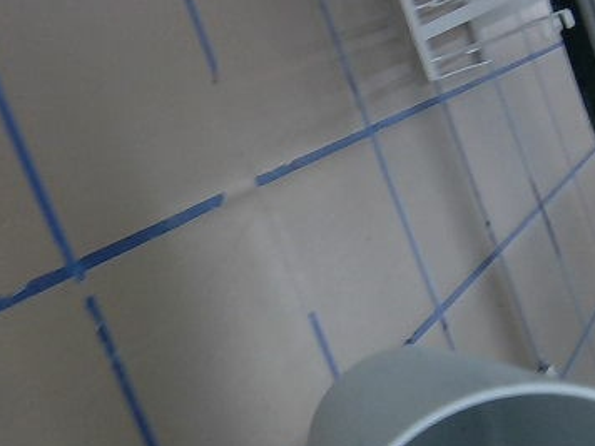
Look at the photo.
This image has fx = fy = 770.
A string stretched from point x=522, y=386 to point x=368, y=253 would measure 70.1 centimetres.
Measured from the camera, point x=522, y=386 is 14.3 centimetres away.
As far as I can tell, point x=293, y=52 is 83.0 centimetres from the camera.
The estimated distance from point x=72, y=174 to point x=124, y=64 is 12.0 centimetres.
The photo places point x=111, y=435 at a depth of 52.6 centimetres.
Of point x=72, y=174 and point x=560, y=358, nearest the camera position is point x=72, y=174.
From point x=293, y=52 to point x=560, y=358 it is 62.2 centimetres.
